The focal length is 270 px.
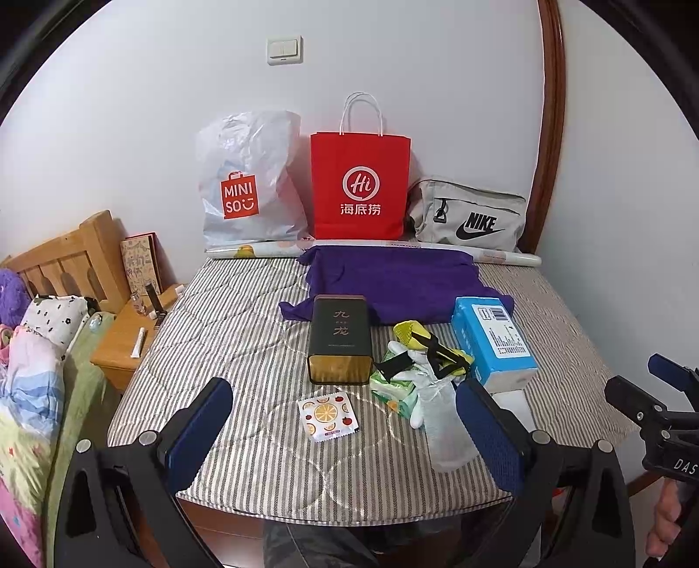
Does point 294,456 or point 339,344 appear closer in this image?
point 294,456

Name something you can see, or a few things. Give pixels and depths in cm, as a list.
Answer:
- yellow-black strap (430, 344): 29.3 cm
- purple cloth (393, 279): 54.1 cm
- dark tin (340, 338): 33.2 cm
- striped worktop (245, 331): 42.4 cm

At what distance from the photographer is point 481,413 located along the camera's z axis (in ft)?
0.281

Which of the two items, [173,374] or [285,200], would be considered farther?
[285,200]

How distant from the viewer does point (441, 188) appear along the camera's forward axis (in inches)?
23.64

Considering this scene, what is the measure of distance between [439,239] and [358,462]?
0.544 m

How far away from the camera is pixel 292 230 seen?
607mm

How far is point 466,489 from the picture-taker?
0.232 metres

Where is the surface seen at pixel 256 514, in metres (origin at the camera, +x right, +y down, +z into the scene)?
(-0.096, 0.229, 0.213)

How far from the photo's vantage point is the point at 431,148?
0.628 m

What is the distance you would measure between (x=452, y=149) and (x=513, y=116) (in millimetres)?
256

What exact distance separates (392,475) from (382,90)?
78.7 centimetres

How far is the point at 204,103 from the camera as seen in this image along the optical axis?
49.8cm

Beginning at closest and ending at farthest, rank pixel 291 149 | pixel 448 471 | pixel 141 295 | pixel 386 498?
1. pixel 386 498
2. pixel 448 471
3. pixel 291 149
4. pixel 141 295

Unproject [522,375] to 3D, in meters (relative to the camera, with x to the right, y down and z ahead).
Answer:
(0.247, 0.100, 0.305)

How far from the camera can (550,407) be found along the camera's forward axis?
30.4 cm

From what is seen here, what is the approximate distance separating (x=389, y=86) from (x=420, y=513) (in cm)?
84.0

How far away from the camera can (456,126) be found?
582 millimetres
